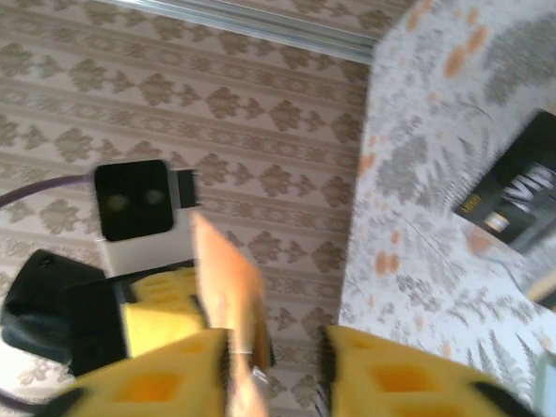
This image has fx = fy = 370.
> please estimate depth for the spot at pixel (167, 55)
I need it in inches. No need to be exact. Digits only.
29
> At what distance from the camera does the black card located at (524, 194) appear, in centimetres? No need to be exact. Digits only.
23
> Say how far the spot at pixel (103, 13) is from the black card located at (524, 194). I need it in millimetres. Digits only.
809
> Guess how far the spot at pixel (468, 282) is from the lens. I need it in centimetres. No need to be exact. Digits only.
39
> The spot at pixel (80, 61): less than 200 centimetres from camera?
Yes
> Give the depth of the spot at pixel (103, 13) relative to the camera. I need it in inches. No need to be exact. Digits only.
29
